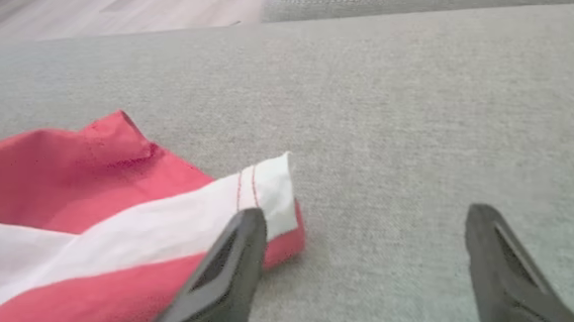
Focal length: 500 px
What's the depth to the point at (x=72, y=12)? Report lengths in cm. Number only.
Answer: 184.8
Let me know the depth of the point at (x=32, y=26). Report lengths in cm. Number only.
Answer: 179.8
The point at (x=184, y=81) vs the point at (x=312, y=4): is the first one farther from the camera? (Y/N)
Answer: N
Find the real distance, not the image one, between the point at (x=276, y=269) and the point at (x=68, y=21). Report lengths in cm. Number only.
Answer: 183.8
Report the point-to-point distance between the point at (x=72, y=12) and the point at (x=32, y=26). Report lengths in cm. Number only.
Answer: 13.4
